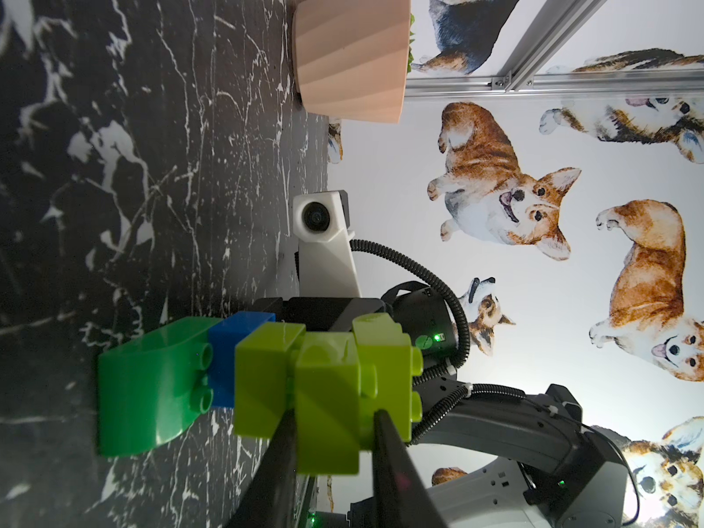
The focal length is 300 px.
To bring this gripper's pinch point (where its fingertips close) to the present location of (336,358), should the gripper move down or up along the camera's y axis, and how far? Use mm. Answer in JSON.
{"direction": "up", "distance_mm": 22}

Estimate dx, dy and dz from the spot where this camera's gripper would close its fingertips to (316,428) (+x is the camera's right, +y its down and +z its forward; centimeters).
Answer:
(-0.5, -0.3, -0.8)

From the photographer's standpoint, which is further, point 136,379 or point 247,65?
point 247,65

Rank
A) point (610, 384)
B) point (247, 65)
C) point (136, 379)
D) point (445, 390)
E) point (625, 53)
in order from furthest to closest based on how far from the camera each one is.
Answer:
point (610, 384) → point (625, 53) → point (445, 390) → point (247, 65) → point (136, 379)

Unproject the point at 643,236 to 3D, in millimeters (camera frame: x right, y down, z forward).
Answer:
(708, -64, 762)

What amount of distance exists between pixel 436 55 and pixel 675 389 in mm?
940

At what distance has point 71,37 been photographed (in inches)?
2.99

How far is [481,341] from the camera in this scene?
75.3 cm

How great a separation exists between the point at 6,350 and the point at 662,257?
108.8 centimetres

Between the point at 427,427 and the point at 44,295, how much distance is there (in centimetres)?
28.0

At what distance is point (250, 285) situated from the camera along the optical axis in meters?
0.213

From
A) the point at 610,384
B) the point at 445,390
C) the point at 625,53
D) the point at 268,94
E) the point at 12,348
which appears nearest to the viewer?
the point at 12,348

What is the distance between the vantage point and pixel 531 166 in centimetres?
74.9

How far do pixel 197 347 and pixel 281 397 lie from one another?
3.7 cm

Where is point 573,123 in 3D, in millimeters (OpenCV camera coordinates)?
(538, -322, 749)

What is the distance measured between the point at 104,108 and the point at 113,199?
26 millimetres

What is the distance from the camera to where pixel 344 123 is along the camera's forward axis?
0.735 metres

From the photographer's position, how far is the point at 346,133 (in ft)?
2.416

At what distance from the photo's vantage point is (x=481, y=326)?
752 millimetres

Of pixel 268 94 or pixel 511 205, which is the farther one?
pixel 511 205

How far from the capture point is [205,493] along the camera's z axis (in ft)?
0.519

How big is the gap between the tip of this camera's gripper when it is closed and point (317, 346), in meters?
0.024

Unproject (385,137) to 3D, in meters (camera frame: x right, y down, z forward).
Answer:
(0.080, -0.296, 0.740)

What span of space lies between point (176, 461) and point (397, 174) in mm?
705

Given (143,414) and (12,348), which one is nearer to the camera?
(12,348)

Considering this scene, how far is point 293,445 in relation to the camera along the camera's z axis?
78 millimetres

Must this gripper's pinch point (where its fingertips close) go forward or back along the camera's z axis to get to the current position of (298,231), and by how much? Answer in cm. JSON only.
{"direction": "forward", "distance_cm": 9.8}
